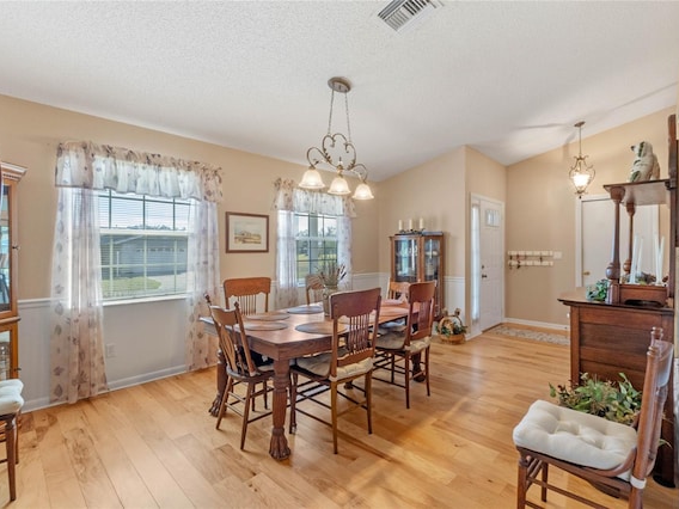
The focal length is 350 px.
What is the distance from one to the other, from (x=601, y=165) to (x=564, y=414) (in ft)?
16.0

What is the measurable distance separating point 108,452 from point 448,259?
4431 millimetres

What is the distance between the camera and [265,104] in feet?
10.7

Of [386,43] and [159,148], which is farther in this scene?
[159,148]

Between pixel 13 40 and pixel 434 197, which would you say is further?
pixel 434 197

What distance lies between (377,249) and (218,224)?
296 centimetres

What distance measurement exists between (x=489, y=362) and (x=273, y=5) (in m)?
3.98

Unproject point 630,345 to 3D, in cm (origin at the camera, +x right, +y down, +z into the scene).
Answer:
(178, 56, 214)

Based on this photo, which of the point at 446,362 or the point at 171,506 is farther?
the point at 446,362

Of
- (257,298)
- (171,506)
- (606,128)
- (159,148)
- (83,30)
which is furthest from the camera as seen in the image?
(606,128)

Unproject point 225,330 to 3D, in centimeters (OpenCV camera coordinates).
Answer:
(-77, 51, 235)

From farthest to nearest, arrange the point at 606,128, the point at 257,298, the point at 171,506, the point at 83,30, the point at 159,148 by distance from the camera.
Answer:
the point at 606,128
the point at 257,298
the point at 159,148
the point at 83,30
the point at 171,506

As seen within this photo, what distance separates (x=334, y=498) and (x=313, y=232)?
3.66m

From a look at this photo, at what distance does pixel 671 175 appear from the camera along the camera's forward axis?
211 cm

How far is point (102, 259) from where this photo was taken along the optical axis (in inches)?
130

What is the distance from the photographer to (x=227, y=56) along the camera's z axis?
2.52 meters

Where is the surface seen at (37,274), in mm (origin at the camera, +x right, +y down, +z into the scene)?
(-2520, 165, 2888)

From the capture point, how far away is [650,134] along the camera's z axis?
475cm

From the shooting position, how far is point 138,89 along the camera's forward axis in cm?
282

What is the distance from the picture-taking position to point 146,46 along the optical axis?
234cm

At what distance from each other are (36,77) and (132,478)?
2858 millimetres

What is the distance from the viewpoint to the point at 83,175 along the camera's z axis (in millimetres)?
2982

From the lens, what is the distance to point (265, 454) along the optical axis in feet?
7.39
